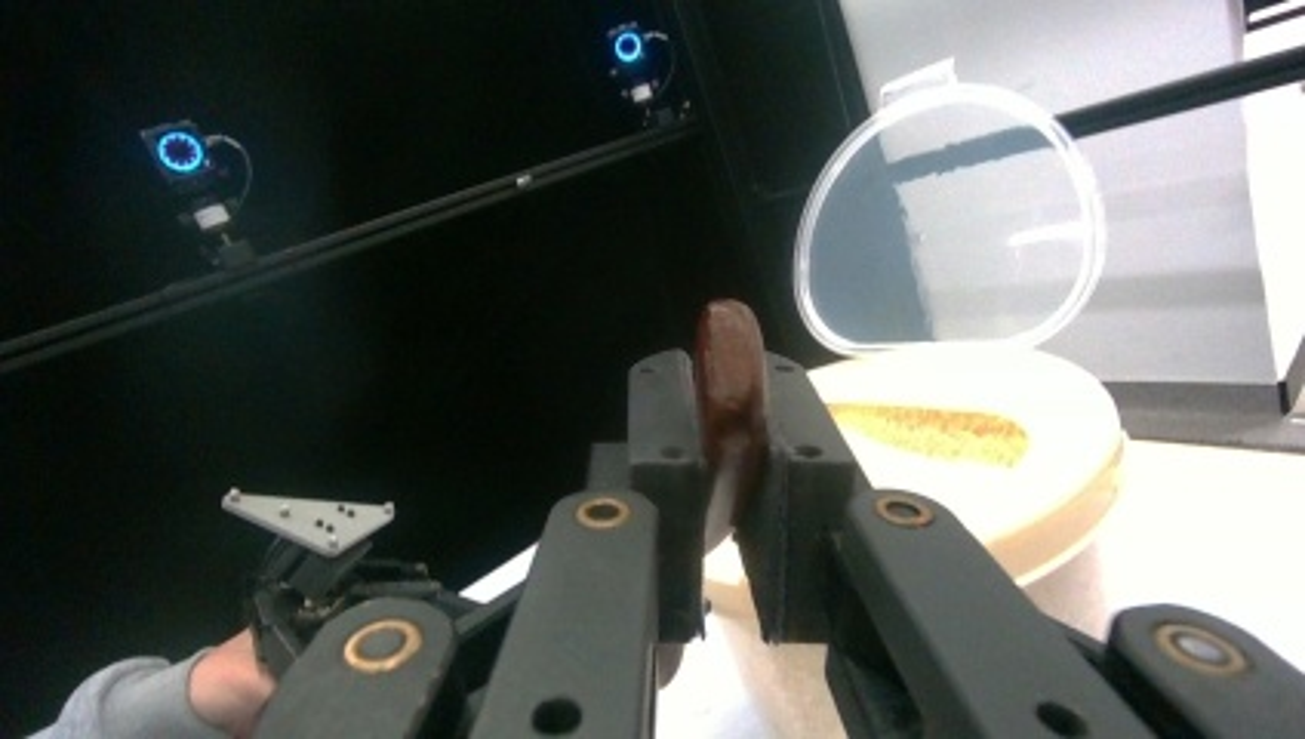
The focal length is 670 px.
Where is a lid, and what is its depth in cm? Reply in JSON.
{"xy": [952, 223], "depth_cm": 32.2}
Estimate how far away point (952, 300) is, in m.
0.33
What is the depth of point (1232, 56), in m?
1.31
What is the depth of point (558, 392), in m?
1.41
